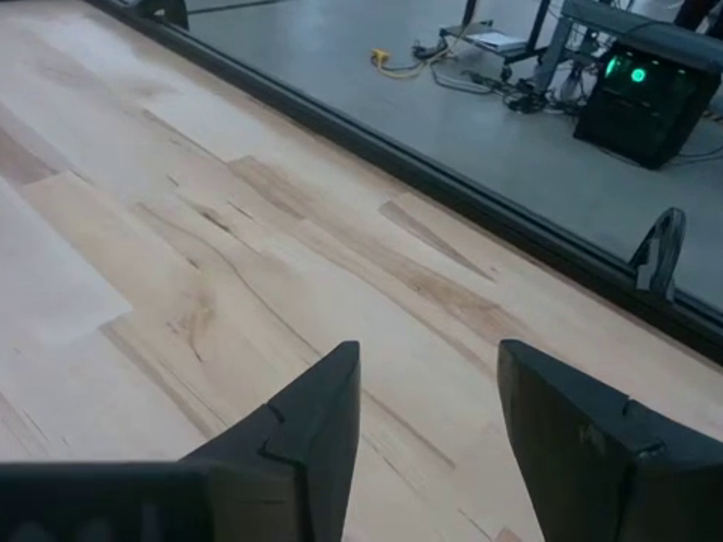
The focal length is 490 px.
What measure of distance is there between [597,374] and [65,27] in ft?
2.09

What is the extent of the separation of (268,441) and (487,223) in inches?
13.15

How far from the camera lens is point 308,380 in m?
0.08

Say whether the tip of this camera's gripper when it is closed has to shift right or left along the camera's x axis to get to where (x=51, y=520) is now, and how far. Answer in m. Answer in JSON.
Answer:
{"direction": "left", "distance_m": 0.039}

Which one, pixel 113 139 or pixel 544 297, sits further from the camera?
pixel 113 139

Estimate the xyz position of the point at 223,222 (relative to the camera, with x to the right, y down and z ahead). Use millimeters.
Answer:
(-95, -34, 342)

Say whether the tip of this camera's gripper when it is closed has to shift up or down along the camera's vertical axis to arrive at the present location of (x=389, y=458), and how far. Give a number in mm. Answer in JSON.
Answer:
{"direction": "down", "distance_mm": 69}

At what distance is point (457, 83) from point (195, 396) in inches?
116.56

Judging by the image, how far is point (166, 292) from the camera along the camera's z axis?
28.8 cm

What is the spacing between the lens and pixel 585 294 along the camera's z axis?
330mm

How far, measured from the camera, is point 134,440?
22.2 centimetres

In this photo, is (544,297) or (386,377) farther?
(544,297)

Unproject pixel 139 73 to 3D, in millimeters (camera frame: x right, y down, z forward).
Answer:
(-222, -199, 498)

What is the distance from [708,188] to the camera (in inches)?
90.13

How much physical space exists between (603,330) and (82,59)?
1.783 feet

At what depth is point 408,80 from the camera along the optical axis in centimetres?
283.1

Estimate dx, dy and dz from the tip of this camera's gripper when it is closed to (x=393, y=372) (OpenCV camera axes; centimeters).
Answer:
(0.2, 3.6, 15.6)

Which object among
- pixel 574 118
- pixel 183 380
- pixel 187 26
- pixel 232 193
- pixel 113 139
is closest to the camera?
pixel 183 380

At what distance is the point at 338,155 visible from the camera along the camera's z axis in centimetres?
42.6

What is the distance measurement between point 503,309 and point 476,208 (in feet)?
0.34

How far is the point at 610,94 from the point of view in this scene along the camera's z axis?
93.12 inches

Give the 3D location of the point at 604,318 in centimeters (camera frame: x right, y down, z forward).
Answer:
(16.1, 3.1, 31.4)

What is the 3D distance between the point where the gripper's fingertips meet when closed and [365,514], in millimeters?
132

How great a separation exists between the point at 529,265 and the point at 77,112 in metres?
0.40

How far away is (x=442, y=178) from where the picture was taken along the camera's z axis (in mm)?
397

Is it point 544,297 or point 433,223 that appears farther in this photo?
point 433,223

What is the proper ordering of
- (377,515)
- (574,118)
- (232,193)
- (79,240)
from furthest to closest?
(574,118), (232,193), (79,240), (377,515)
